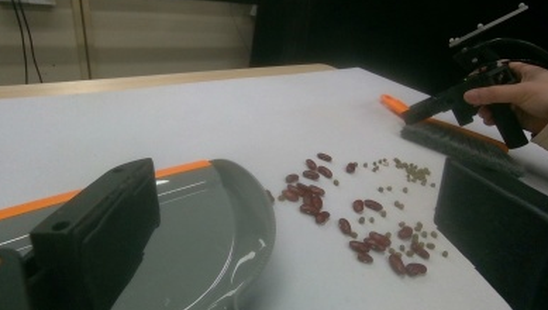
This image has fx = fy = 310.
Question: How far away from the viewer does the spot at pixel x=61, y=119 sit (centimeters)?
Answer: about 30.2 cm

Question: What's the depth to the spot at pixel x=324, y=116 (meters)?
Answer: about 0.436 m

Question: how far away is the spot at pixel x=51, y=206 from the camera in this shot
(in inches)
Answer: about 7.8 in

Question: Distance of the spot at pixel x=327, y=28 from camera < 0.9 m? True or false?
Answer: false

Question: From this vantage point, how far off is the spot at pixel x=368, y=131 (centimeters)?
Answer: about 41.8 cm

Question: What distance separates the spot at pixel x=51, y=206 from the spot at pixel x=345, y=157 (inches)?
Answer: about 10.7 in

